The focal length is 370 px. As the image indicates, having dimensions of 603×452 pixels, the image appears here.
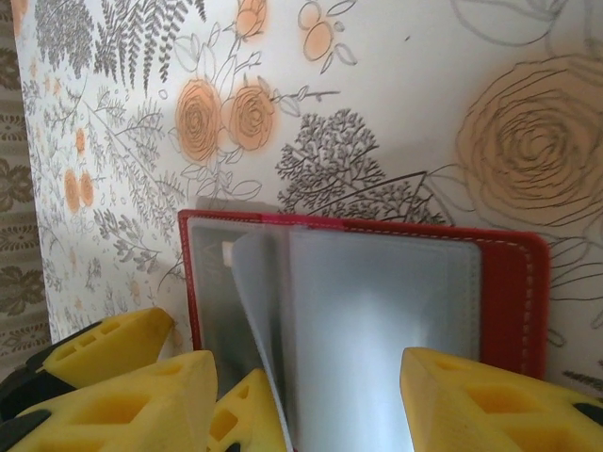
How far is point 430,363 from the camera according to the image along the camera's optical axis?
3.10 inches

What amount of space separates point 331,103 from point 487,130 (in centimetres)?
5.2

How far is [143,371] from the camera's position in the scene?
0.08 m

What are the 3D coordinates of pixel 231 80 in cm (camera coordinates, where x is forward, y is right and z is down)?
(15.8, -3.2, -6.3)

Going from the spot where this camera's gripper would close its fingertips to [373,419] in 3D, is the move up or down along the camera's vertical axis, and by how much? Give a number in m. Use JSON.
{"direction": "down", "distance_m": 0.029}

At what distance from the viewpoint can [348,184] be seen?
12.4 centimetres

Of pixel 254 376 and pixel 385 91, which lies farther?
pixel 254 376

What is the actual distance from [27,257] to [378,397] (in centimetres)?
54.7

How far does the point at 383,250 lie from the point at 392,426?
0.06 m

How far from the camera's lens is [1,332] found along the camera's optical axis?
48.4cm

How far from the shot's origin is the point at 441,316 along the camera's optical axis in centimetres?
10.1

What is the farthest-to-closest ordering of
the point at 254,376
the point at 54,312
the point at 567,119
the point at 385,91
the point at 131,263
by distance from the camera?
the point at 54,312, the point at 131,263, the point at 254,376, the point at 385,91, the point at 567,119

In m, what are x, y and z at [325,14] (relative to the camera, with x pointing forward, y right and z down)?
(0.121, 0.007, -0.070)

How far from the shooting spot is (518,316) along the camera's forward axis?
0.293 ft

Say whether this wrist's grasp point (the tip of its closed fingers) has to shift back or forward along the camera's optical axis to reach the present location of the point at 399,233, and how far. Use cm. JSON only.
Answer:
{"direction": "forward", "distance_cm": 1.8}

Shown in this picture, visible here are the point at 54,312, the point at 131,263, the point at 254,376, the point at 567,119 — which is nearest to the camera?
the point at 567,119

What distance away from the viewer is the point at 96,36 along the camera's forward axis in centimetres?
24.9

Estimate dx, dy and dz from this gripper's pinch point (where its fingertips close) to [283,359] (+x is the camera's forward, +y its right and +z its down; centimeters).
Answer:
(5.4, -1.0, 1.8)

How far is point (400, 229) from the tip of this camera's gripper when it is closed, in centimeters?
4.8

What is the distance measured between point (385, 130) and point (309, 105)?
3.3 centimetres

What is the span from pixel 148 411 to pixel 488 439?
5.6cm

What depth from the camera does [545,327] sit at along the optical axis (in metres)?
0.09

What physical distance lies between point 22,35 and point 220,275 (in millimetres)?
394

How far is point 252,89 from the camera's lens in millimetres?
150

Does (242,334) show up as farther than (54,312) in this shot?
No

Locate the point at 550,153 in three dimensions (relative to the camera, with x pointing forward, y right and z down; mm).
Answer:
(84, 57, -17)

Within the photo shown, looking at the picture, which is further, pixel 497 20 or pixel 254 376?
pixel 254 376
